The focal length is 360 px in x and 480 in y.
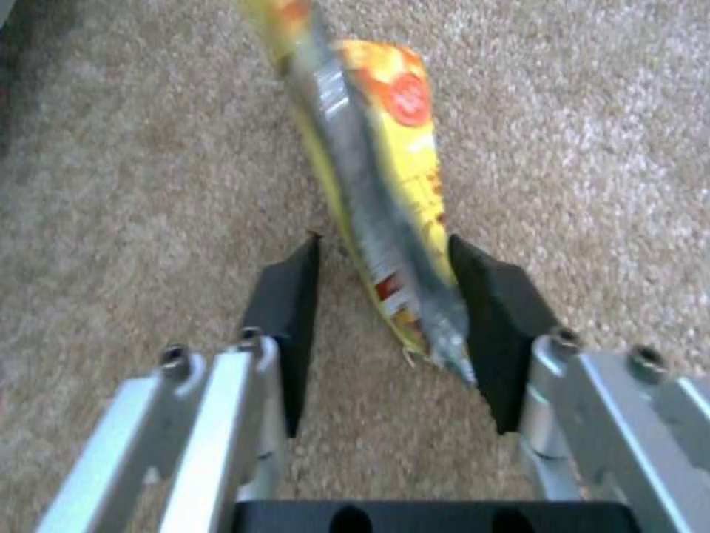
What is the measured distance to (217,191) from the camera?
0.146m

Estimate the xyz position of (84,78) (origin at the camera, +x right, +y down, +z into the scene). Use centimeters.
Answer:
(-12.3, -6.4, 16.1)

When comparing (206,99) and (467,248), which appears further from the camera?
(206,99)

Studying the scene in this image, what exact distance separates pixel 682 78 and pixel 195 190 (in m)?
0.214

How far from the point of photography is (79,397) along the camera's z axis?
126mm

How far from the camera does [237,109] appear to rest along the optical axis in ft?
0.512

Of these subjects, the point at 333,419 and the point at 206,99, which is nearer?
the point at 333,419

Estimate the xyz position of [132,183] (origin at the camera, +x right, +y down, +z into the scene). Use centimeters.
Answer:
(-9.3, -2.6, 14.7)

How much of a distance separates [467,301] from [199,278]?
97mm

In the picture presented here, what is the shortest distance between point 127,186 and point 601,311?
0.189m

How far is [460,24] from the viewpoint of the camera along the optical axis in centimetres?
16.8

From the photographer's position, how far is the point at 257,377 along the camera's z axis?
0.226ft

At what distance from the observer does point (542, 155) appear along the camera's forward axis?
149 mm

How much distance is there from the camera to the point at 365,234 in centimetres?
11.5

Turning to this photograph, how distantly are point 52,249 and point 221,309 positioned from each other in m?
0.072

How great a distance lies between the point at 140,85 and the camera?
16.0 centimetres

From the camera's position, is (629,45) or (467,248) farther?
(629,45)

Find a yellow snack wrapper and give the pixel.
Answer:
[376, 185]
